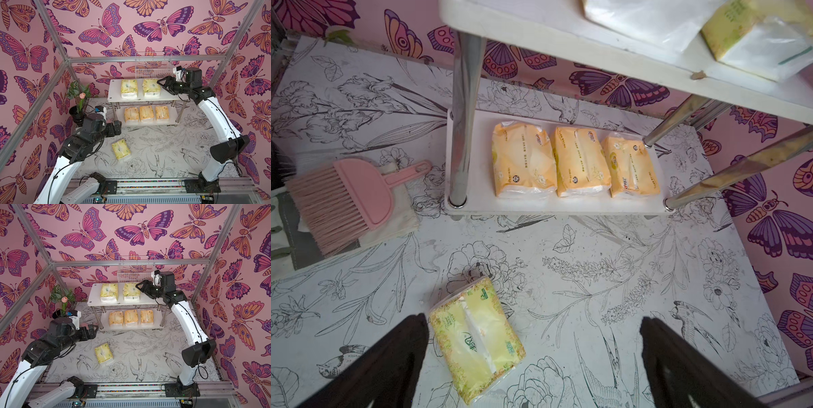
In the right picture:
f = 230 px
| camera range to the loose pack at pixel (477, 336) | 0.320 metres |
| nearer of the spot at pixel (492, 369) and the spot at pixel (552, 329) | the spot at pixel (492, 369) |
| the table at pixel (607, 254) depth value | 0.497 metres |
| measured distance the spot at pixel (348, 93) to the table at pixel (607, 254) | 0.601 metres |
